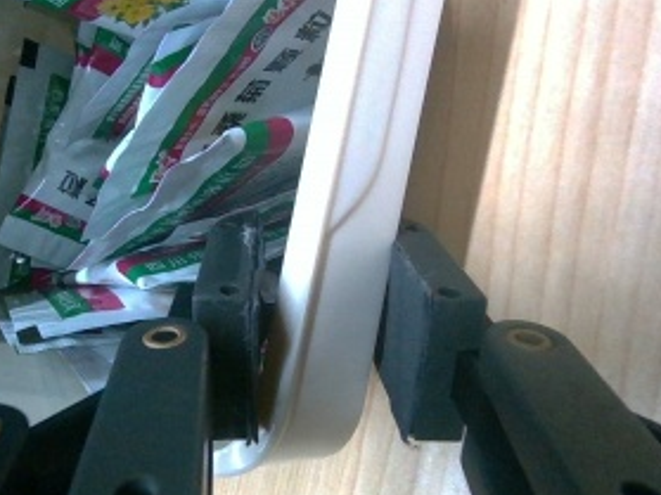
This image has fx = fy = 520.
What's the range from the camera to the point at (607, 202)?
Answer:
108 mm
Depth of the point at (536, 188) from the viewer?
Answer:
119 mm
How far off is the point at (607, 148) from whoever took this picture?
Answer:
109 mm
For the point at (496, 24) and the point at (197, 337), which is farther from the camera?
Answer:
the point at (496, 24)
Let me know the depth of the point at (541, 31).
Answer:
124 mm
Is the point at (657, 110) less than 57 mm away from where the picture was taken? Reply YES or NO.
Answer:
NO
